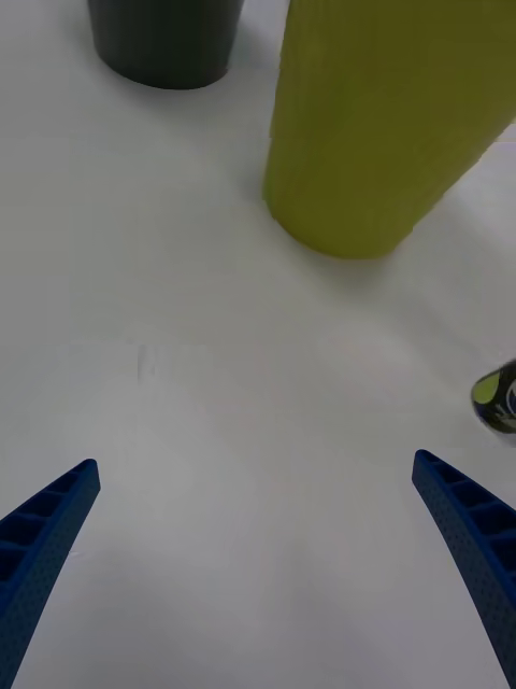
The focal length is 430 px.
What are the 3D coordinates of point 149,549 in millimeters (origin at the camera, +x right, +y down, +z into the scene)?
(-61, 119, 248)

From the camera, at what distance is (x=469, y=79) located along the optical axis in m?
0.228

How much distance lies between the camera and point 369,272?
1.279ft

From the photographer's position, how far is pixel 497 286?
410 mm

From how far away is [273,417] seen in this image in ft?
1.012

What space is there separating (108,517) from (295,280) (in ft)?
0.769

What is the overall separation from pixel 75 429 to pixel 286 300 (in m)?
0.191

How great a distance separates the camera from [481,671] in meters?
0.260

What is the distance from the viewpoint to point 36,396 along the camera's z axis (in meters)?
0.275

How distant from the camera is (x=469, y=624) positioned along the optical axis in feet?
0.889

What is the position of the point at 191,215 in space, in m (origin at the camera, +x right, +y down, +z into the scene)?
(-0.056, -0.120, 0.384)

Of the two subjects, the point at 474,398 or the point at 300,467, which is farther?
the point at 474,398

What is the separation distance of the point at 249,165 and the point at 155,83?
148mm

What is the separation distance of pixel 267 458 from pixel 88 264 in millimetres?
205

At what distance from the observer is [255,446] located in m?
0.295

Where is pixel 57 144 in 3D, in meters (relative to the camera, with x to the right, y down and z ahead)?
(-0.184, -0.190, 0.392)

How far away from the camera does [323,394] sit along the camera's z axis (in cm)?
32.5

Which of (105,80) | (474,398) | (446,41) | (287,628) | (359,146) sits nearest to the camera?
(446,41)

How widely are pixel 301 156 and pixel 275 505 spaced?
0.841ft

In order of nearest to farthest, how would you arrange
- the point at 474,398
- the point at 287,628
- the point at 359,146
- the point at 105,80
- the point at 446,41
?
the point at 446,41 < the point at 287,628 < the point at 359,146 < the point at 474,398 < the point at 105,80

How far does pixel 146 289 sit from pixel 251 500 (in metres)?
0.179

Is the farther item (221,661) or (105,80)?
(105,80)

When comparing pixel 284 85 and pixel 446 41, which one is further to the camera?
pixel 284 85
